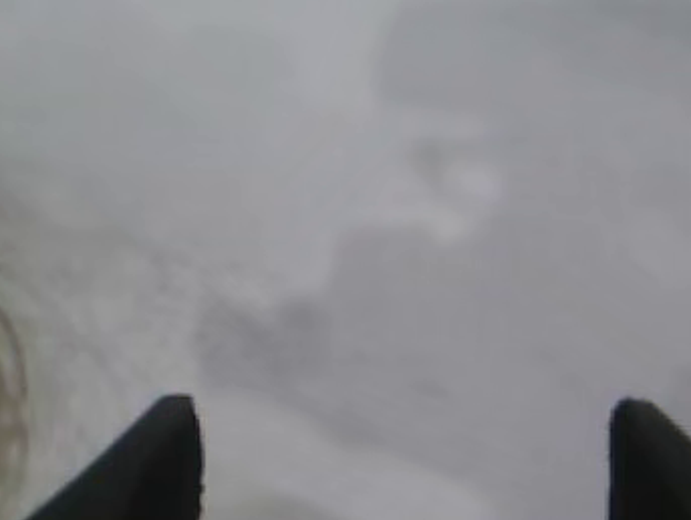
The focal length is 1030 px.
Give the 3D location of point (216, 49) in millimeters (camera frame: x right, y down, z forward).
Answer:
(-31, -50, 246)

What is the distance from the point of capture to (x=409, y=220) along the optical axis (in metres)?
0.240

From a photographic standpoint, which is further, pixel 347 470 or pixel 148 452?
pixel 347 470

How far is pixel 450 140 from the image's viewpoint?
0.237 m

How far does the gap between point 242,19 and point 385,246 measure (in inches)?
2.52

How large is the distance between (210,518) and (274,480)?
0.019 m

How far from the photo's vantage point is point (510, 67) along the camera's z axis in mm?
233

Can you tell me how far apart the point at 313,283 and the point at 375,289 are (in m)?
0.015

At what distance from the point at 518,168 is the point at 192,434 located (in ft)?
0.454

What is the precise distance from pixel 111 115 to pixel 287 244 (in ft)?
0.175

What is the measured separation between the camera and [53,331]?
0.856 feet

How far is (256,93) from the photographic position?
0.245m

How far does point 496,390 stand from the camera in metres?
0.240

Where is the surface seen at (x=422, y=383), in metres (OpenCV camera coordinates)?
(0.018, 0.029, 0.243)

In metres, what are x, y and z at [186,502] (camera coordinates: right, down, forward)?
(-0.017, 0.026, 0.113)

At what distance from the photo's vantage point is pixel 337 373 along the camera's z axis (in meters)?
0.247

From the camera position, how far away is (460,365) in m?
0.241

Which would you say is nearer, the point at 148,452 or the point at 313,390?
the point at 148,452

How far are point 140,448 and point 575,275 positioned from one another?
0.484 feet

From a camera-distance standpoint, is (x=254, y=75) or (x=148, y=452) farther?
(x=254, y=75)

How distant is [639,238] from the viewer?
0.230 metres
